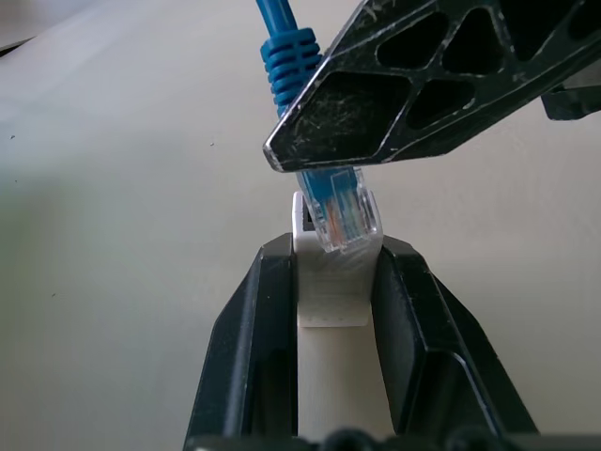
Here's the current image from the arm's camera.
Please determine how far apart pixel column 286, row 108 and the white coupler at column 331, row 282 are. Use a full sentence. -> Pixel column 286, row 108 and the white coupler at column 331, row 282 are 0.041 metres apart.
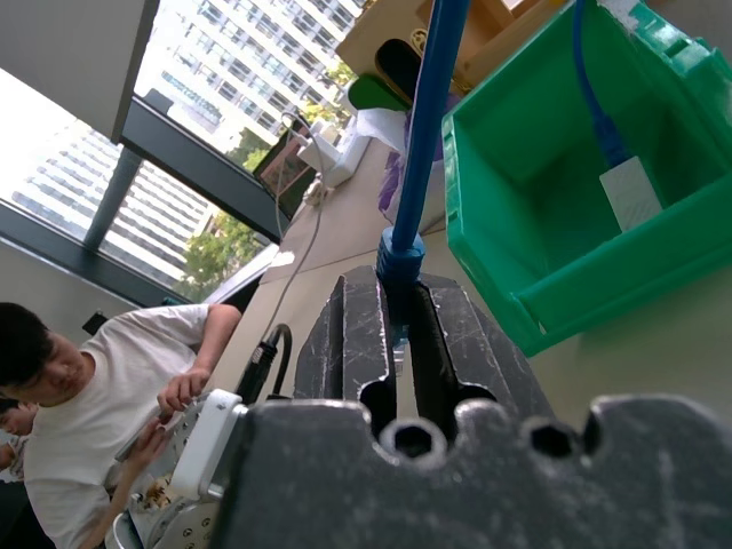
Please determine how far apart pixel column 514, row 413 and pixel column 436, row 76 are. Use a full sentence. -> Pixel column 514, row 413 and pixel column 436, row 76 are 0.052 metres apart.
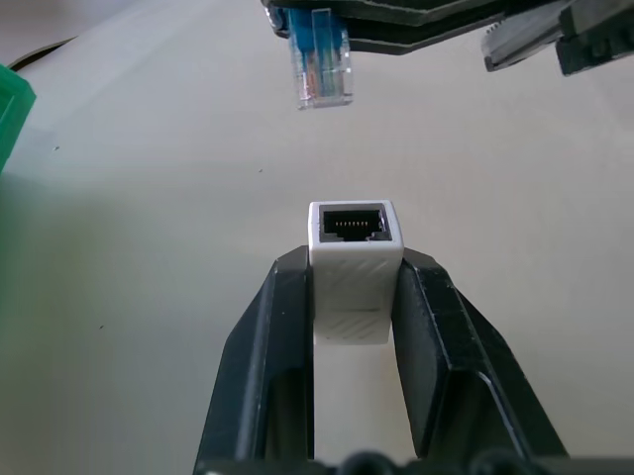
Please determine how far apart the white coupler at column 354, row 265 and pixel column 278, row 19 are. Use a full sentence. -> The white coupler at column 354, row 265 and pixel column 278, row 19 are 0.056 metres apart.
